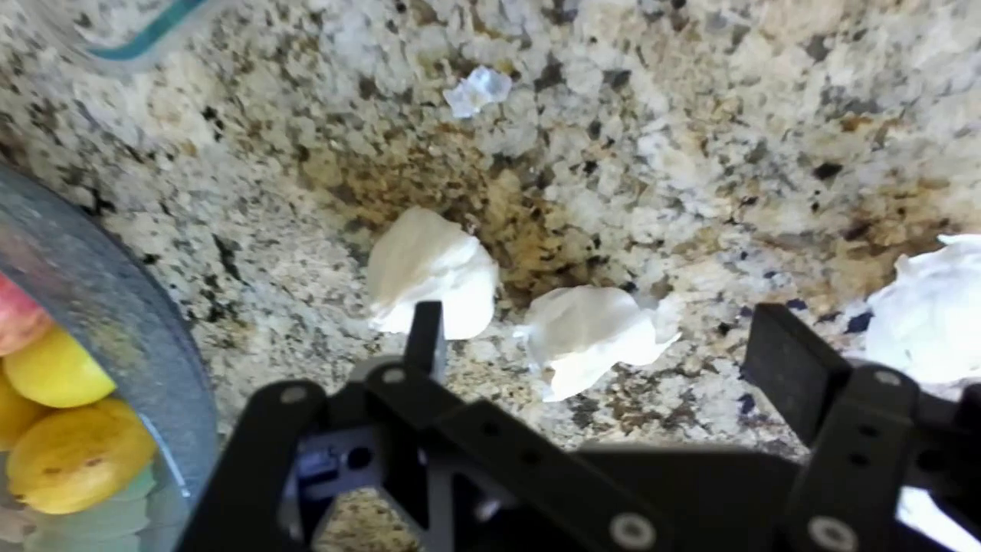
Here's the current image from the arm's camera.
> At what distance from the camera does the tabletop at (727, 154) appear? No need to be exact. Tell me briefly.
214 mm from the camera.
> Not the length, the width: how wide is the garlic? No need to be exact. Tell me briefly.
My estimate is 35 mm.
> How far does the garlic lie from the point of view of this shot? No need to be exact. Tell me briefly.
Looks like 226 mm.
> How long is the garlic from one end to the other? No need to be exact. Tell me briefly.
Best guess, 71 mm.
